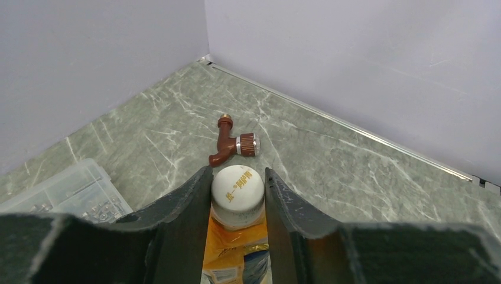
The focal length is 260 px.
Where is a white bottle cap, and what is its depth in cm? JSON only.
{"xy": [237, 183], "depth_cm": 13.9}
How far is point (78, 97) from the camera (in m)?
0.437
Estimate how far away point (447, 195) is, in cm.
39.3
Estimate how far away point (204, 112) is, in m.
0.500
